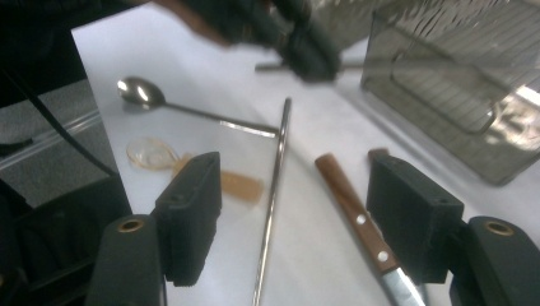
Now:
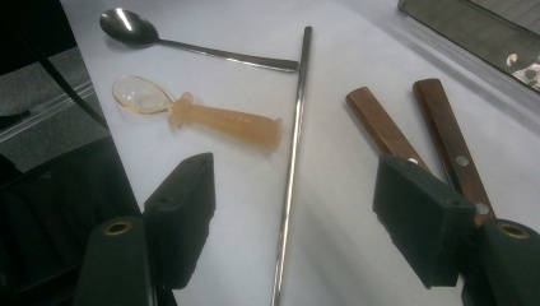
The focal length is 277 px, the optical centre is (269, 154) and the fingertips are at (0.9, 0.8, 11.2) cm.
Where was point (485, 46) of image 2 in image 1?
[425, 120]
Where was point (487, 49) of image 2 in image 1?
[426, 122]
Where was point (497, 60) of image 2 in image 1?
[434, 133]
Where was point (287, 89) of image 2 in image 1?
[268, 152]
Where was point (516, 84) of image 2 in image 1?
[447, 153]
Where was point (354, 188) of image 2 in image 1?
[318, 237]
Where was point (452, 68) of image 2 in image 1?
[401, 137]
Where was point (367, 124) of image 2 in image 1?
[329, 184]
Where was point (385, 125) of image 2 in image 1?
[344, 184]
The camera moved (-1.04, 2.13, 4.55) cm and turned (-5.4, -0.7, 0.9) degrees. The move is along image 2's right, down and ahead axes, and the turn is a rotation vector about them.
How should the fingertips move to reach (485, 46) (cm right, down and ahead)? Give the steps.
Same point in image 1: (425, 120)
Lens distortion: small
Corrected for the turn = (425, 120) rotated by (5.4, 0.7, -0.9) degrees = (431, 90)
Parallax in x = 431 - 485 = -54 px
Pixels from centre = 431 - 269 = 162 px
Depth = (focal length × move right - pixels from centre × move ahead) / parallax = (277 × (-1.04) - 162 × 4.55) / (-54) = (-288.08 - 737.1) / (-54) = -1025.18 / (-54) = 19.0 cm
Right of the camera ≈ 15.0 cm
Down from the camera ≈ -7.4 cm
From the fingertips = (right, down, depth) - fingertips = (15.0, -7.4, 19.0) - (0.9, 0.8, 11.2) = (14.1, -8.2, 7.8) cm
Between the fingers? no
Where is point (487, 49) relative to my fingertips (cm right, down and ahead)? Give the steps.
Same point in image 1: (426, 122)
Lens distortion: small
Corrected for the turn = (426, 122) rotated by (5.4, 0.7, -0.9) degrees = (432, 92)
Parallax in x = 432 - 487 = -55 px
Pixels from centre = 432 - 269 = 163 px
Depth = (focal length × move right - pixels from centre × move ahead) / parallax = (277 × (-1.04) - 163 × 4.55) / (-55) = (-288.08 - 741.65) / (-55) = -1029.73 / (-55) = 18.7 cm
Right of the camera ≈ 14.9 cm
Down from the camera ≈ -7.2 cm
From the fingertips = (right, down, depth) - fingertips = (14.9, -7.2, 18.7) - (0.9, 0.8, 11.2) = (14.0, -8.0, 7.5) cm
Between the fingers? no
